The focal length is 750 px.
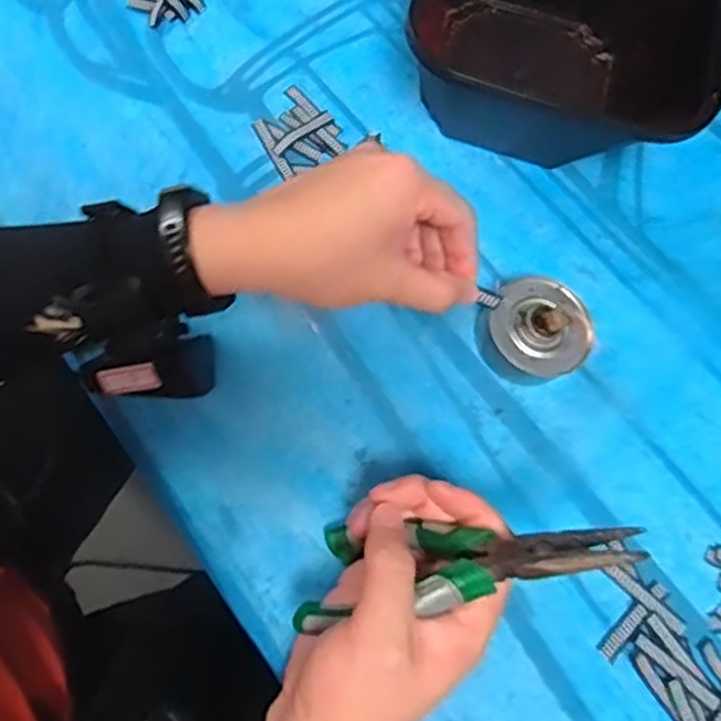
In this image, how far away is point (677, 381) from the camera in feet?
1.677

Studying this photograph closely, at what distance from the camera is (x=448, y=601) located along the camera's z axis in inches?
14.97

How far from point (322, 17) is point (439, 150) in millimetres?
136

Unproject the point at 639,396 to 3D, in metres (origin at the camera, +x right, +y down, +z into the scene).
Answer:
(0.166, 0.017, 0.502)

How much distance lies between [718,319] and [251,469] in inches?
12.27

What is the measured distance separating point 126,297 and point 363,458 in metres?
0.179

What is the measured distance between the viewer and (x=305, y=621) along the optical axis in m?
0.394

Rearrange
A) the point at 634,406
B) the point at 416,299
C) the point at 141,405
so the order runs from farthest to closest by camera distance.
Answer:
the point at 634,406
the point at 141,405
the point at 416,299

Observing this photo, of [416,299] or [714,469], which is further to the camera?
[714,469]

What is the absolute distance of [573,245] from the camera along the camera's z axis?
524mm

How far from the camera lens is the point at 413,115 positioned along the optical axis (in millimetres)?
526

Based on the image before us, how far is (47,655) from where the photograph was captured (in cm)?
54.6

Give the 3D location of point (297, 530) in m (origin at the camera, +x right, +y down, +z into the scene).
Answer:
(-0.039, 0.093, 0.447)

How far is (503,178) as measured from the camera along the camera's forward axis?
1.721 ft

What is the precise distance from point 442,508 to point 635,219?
258 millimetres

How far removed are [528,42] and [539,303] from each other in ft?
0.698

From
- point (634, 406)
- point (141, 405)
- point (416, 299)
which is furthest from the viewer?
point (634, 406)

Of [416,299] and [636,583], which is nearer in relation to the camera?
[416,299]

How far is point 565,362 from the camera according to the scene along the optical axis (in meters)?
0.467

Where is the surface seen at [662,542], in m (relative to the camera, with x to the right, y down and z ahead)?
(0.166, 0.098, 0.483)

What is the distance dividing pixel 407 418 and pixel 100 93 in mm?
304

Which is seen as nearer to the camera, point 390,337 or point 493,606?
point 493,606

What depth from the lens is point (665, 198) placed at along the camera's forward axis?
542mm
